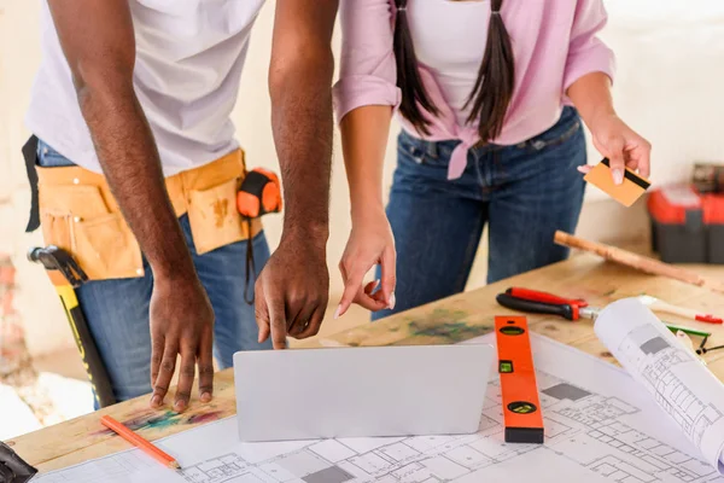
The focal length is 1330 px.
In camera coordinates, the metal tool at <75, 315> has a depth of 2.1 m.
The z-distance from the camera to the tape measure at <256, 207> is 2.2 m.
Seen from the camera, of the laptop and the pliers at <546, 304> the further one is the pliers.
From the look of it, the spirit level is 1.8 m from the camera.
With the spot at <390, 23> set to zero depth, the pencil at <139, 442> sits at -0.4 m.
